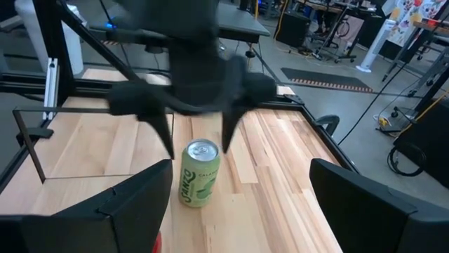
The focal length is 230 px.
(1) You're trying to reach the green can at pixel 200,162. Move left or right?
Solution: With respect to the fingers, the green can at pixel 200,162 is located on the left.
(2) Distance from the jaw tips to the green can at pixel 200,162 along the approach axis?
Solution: Along the tool axis, the green can at pixel 200,162 sits beyond the tool tip by 220mm.
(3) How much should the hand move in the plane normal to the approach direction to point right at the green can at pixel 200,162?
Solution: The in-plane displacement from the gripper axis to the green can at pixel 200,162 amounts to 47mm to the left and 121mm down.
